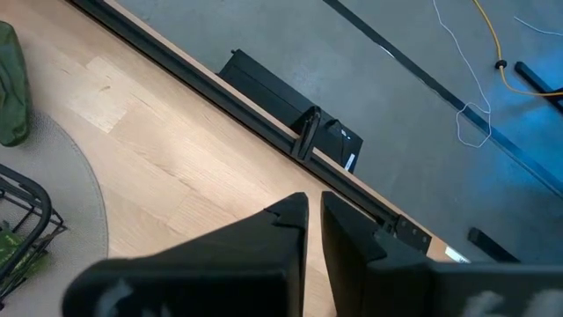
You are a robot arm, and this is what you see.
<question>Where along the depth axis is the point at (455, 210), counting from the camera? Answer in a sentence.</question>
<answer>The point at (455, 210) has a depth from the camera of 63.7 in.</answer>
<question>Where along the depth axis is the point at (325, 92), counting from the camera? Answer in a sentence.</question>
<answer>The point at (325, 92) has a depth from the camera of 57.7 in.</answer>
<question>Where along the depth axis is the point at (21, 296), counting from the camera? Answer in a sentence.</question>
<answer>The point at (21, 296) has a depth from the camera of 10.3 in.</answer>
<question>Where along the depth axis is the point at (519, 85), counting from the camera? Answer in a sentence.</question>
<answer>The point at (519, 85) has a depth from the camera of 84.2 in.</answer>
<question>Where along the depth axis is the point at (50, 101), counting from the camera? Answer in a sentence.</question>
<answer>The point at (50, 101) has a depth from the camera of 11.9 in.</answer>
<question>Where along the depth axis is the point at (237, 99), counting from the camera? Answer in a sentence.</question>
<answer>The point at (237, 99) has a depth from the camera of 14.1 in.</answer>
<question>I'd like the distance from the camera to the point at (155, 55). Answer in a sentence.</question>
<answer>Measured from the camera, the point at (155, 55) is 13.4 in away.</answer>
